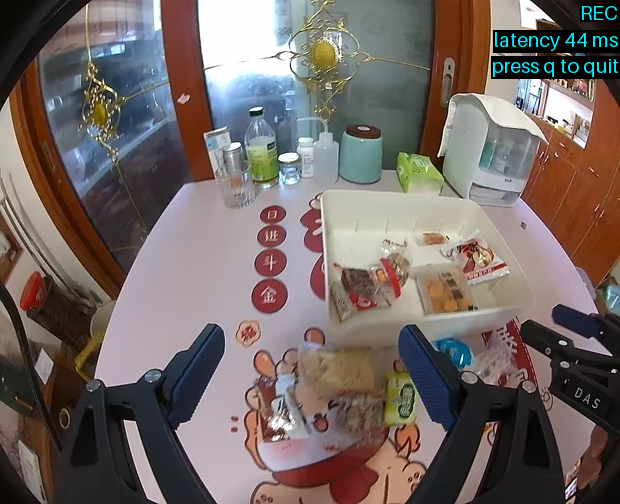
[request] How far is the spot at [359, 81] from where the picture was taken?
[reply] About 47.2 centimetres
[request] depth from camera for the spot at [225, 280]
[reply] About 37.7 centimetres
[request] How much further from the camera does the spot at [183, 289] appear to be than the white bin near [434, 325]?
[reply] About 12.6 centimetres
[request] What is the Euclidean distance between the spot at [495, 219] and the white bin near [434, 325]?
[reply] About 47.4 centimetres
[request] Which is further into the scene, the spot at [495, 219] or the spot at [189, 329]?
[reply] The spot at [495, 219]
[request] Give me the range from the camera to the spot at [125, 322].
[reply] About 31.8 centimetres
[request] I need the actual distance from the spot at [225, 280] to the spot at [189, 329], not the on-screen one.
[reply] About 10.2 centimetres
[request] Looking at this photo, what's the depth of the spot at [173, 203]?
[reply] About 55.3 centimetres
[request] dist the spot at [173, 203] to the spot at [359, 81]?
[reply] About 58.6 centimetres
